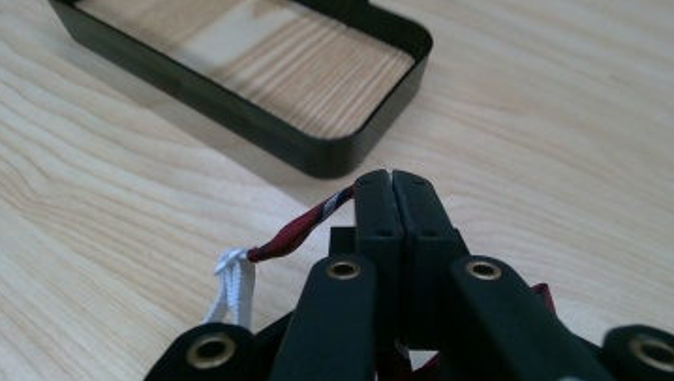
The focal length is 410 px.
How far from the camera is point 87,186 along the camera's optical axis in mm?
188

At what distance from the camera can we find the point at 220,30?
0.237m

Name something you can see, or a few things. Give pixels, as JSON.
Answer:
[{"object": "dark red cord", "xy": [293, 229]}]

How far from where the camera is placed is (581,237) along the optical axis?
181 millimetres

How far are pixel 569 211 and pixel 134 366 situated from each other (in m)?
0.196

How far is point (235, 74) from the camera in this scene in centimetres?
21.8

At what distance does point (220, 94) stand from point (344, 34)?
0.092 metres

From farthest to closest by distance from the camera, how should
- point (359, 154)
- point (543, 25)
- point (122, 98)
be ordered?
point (543, 25)
point (122, 98)
point (359, 154)

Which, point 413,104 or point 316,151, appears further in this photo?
point 413,104

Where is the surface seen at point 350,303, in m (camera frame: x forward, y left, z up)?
(0.065, -0.002, -0.018)

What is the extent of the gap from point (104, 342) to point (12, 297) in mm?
42

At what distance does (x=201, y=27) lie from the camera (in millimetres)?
238

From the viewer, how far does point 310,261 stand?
0.171m

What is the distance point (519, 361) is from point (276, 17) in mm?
238

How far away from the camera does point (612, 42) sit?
0.260m

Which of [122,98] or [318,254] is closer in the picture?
[318,254]

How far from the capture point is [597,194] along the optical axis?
194 mm

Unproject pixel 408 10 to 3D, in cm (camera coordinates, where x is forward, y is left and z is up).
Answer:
(26.9, -4.8, 12.0)
